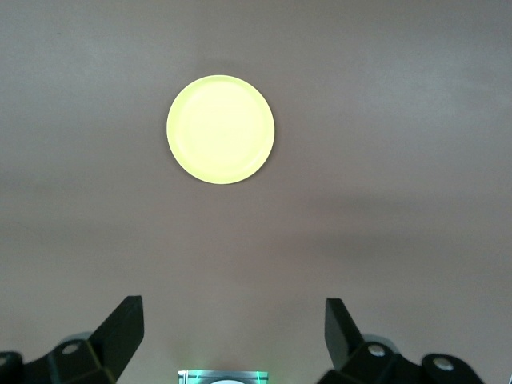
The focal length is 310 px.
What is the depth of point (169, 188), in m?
0.569
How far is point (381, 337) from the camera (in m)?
0.674
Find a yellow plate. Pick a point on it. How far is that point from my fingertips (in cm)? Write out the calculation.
Where the fingertips would meet: at (237, 305), depth ≈ 16.4 cm
Yellow plate: at (219, 120), depth ≈ 54.2 cm
Forward = object depth − fingertip depth = 54.2 − 16.4 = 37.8 cm
Right of the fingertips ≈ -5.6 cm
Down from the fingertips ≈ -18.7 cm
Straight-line distance = √(forward² + right² + down²) = √(37.8² + (-5.6)² + (-18.7)²) = 42.5 cm
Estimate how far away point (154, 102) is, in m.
0.532
